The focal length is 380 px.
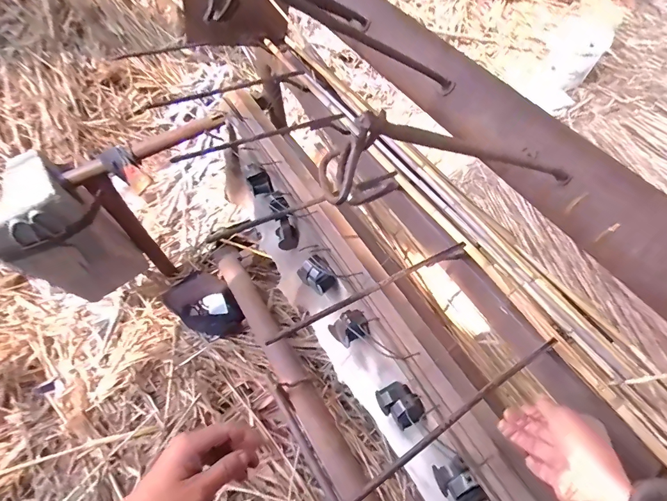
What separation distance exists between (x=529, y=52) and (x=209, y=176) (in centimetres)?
216.3

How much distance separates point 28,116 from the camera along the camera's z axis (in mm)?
1087

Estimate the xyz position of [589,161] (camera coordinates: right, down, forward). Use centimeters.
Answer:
(22.9, -8.0, 33.7)

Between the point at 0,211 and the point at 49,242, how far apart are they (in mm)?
710

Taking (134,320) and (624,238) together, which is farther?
(134,320)

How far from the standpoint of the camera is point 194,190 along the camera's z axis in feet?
5.126

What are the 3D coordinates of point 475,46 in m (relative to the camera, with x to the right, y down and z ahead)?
(0.884, -1.265, 2.338)

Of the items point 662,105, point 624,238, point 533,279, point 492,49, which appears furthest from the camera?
point 492,49

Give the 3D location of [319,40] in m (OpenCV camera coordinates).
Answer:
(-0.085, -1.244, 2.235)

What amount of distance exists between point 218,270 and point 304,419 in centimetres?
52.5

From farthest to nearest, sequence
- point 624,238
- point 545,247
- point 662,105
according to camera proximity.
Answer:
point 662,105
point 545,247
point 624,238

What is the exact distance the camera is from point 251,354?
3.637 ft

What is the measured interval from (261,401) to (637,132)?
2.168 metres

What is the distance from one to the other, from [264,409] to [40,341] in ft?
2.304

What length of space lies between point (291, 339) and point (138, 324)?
0.436 metres

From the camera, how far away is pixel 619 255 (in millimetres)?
310

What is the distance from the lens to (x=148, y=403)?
1055mm

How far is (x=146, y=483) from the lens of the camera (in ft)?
1.056

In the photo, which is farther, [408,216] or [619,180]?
[408,216]

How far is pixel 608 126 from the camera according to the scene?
5.844ft

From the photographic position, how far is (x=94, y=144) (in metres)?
1.239

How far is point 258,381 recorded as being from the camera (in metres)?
1.098

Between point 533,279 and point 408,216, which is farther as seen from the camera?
point 408,216
